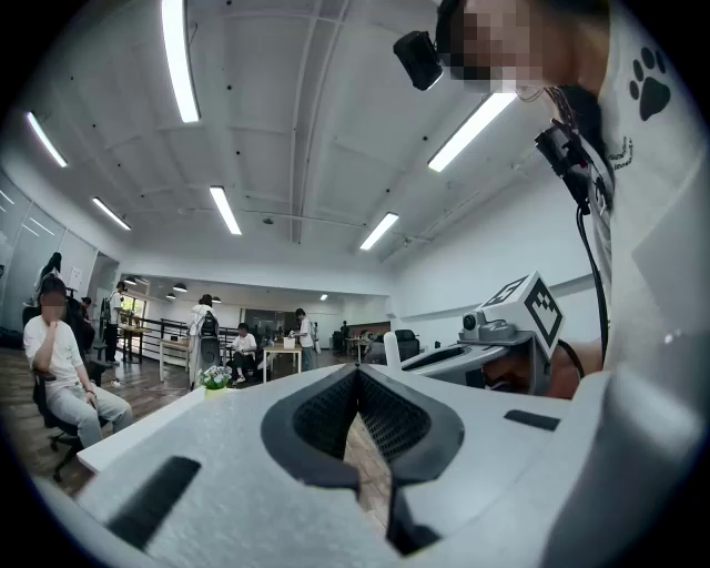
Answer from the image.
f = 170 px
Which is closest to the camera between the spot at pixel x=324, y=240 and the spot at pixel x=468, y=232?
spot at pixel x=468, y=232

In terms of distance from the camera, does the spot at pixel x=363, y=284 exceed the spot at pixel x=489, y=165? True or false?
True

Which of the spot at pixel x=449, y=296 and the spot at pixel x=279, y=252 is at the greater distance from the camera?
spot at pixel x=279, y=252

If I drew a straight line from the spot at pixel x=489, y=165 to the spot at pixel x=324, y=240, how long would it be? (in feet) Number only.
12.6

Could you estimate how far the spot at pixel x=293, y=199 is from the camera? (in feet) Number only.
9.5

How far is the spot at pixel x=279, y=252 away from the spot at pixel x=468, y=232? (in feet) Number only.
14.0

